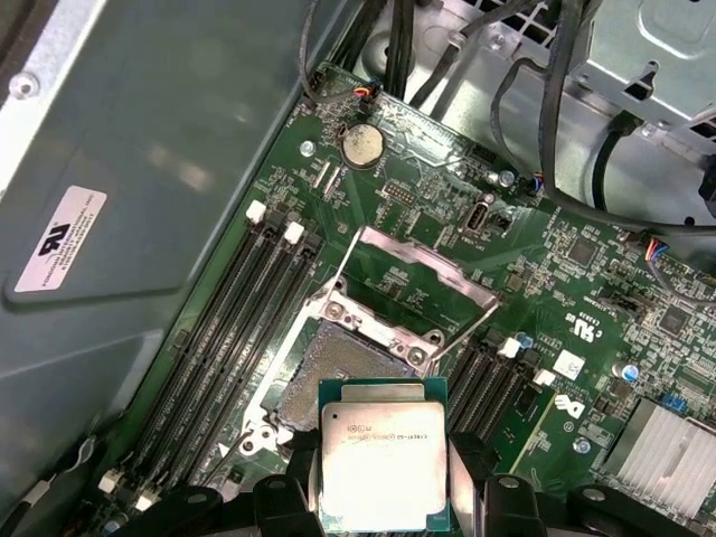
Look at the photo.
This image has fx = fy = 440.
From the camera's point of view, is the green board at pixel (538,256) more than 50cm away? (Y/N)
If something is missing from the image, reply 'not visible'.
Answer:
N
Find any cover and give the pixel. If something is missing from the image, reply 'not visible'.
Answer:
(426,265)
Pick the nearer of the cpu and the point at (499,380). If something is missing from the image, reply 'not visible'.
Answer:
the cpu
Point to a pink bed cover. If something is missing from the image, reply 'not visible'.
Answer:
not visible
